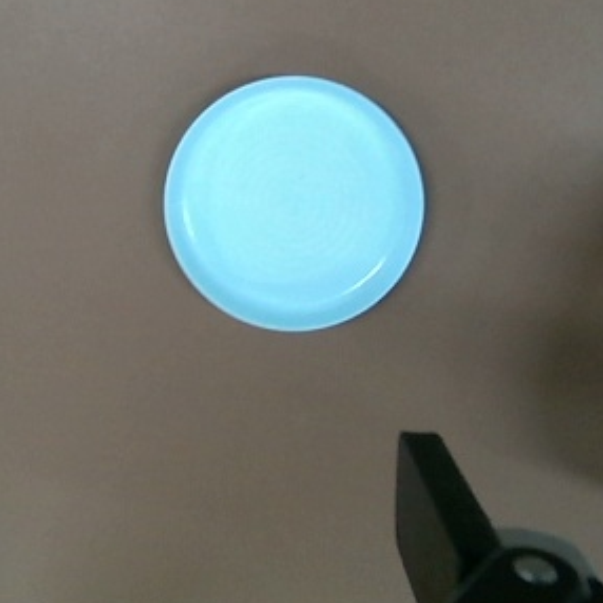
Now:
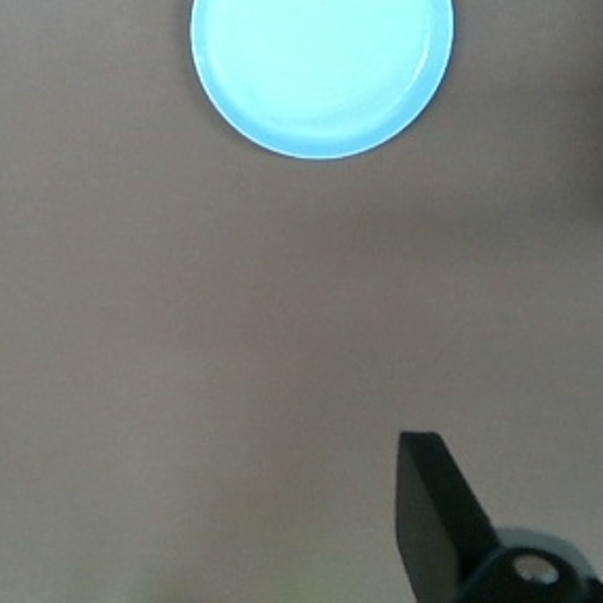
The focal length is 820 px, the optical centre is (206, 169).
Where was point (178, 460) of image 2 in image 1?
[52, 579]
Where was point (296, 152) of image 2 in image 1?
[239, 314]
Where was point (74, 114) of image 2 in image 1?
[38, 218]
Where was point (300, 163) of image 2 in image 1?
[241, 325]
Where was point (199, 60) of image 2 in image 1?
[169, 200]
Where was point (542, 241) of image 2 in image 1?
[461, 460]
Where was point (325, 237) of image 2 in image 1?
[250, 400]
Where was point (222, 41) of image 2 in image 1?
[196, 188]
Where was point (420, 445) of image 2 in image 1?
on the gripper
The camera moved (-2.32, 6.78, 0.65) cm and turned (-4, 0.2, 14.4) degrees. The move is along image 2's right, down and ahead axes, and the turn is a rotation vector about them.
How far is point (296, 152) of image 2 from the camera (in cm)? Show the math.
Same point in image 1: (239, 314)
Lens distortion: small
With the camera's turn undone = (239, 314) rotated by (4, -0.2, -14.4) degrees = (263, 244)
Disparity in y = 244 - 152 = 92 px
Pixels from centre = 244 - 169 = 75 px
Depth = (focal length · move down - pixels from centre · move ahead) / disparity = (820 · 6.78 - 75 · 0.65) / 92 = (5559.6 - 48.75) / 92 = 5510.85 / 92 = 59.9 cm
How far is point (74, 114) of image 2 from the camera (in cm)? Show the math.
Same point in image 1: (38, 218)
Lens distortion: small
With the camera's turn undone = (38, 218) rotated by (4, -0.2, -14.4) degrees = (46, 202)
Disparity in y = 202 - 114 = 88 px
Pixels from centre = 202 - 169 = 33 px
Depth = (focal length · move down - pixels from centre · move ahead) / disparity = (820 · 6.78 - 33 · 0.65) / 88 = (5559.6 - 21.45) / 88 = 5538.15 / 88 = 62.9 cm
